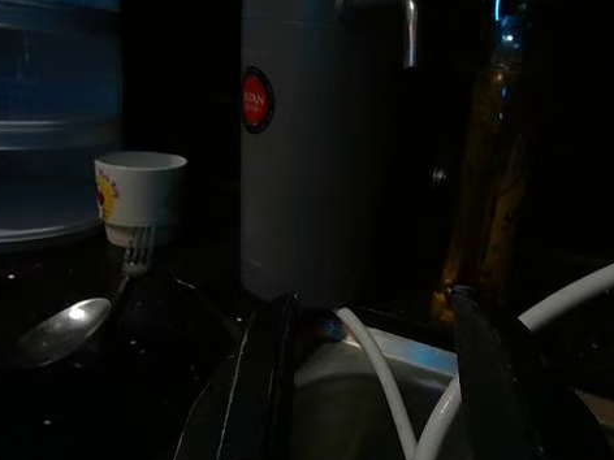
Please tell me the depth of the spot at pixel (96, 335) as seen from the camera. Use cm. Round it. Number only. 35
Looking at this photo, what's the depth of the spot at pixel (89, 359) in cm? Round it. Number only. 34
What's the camera's distance to the spot at pixel (0, 367) in cm? Round it. Number only. 32
Is the spot at pixel (354, 456) more than 60 centimetres from where the picture was taken? (yes/no) no
Please report the distance between the lens and the spot at pixel (1, 347). Use cm. Round it. Number only. 34
How far away from the viewer does the spot at pixel (1, 267) sit in cm? Round it. Number only. 45
How far back from the lens is the spot at pixel (207, 313) in cm? Round it. Number only. 40
